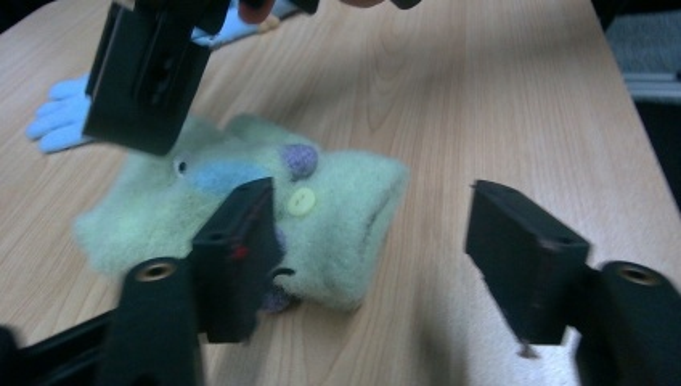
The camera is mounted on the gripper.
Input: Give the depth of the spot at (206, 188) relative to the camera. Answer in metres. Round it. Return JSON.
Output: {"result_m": 0.12}
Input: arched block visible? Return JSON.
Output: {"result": false}
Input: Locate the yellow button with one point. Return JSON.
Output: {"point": [302, 200]}
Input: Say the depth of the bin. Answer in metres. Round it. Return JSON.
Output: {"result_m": null}
